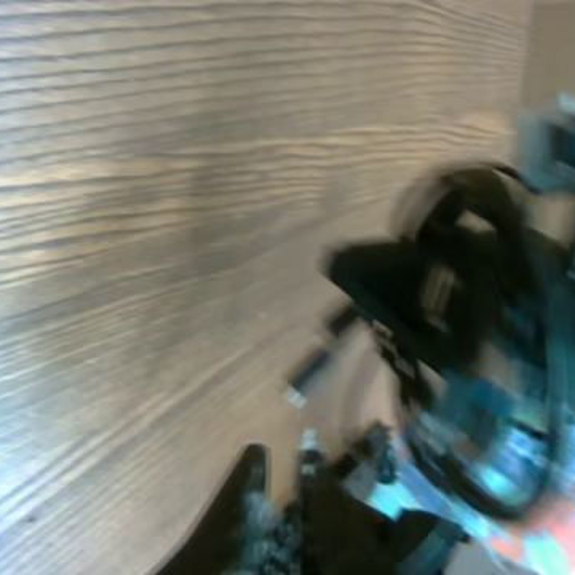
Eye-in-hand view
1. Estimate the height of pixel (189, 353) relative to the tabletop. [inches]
0.0
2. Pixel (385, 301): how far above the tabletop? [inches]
6.2
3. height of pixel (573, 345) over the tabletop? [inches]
9.3
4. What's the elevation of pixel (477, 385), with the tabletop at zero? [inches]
8.1
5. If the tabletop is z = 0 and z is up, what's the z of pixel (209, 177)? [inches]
0.0
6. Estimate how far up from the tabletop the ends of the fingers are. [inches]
8.6
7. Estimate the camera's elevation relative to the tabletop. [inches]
10.5
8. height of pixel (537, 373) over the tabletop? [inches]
9.0
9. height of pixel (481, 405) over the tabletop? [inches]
8.2
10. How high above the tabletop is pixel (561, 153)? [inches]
8.6
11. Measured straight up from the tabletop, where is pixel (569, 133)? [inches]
8.6
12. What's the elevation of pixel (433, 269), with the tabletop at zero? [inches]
6.9
